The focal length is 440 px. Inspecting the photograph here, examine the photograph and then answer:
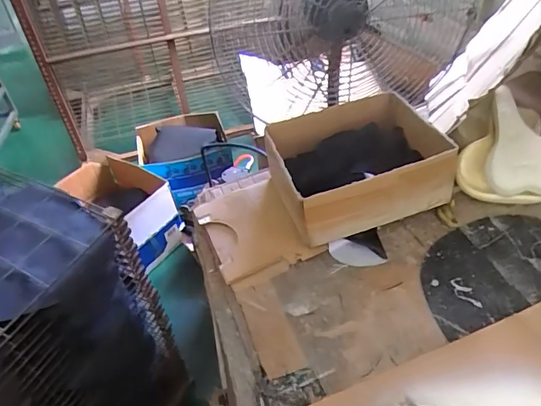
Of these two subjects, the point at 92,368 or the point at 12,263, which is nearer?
the point at 12,263

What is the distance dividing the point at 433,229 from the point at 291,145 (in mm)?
377

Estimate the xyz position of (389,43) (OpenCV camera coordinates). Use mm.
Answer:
(317, -428, 1177)

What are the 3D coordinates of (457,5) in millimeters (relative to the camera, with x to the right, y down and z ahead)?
(484, -511, 1144)

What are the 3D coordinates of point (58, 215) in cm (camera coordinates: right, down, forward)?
(-47.8, 2.8, 97.9)

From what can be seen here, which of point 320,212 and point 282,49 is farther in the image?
point 282,49

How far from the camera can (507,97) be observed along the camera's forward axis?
3.222ft

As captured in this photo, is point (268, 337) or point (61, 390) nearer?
point (268, 337)

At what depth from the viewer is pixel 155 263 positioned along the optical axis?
208.3cm

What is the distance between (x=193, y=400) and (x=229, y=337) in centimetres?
75.5

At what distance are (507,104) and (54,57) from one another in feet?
7.787

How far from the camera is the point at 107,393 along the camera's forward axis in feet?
3.425

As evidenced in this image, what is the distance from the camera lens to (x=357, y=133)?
1.036m

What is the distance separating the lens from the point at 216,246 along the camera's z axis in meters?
0.962

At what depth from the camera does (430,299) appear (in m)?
0.792

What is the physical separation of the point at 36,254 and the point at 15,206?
0.201 meters

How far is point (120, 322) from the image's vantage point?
1032mm

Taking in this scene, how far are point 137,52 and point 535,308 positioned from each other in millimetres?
2470

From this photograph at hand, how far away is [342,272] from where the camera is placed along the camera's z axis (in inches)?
33.48

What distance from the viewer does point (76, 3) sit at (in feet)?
7.669

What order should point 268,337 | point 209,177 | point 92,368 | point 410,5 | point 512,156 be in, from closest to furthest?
point 268,337 → point 512,156 → point 92,368 → point 410,5 → point 209,177

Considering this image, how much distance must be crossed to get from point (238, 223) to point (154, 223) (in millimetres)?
969

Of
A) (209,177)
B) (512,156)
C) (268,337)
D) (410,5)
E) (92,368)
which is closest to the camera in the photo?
(268,337)
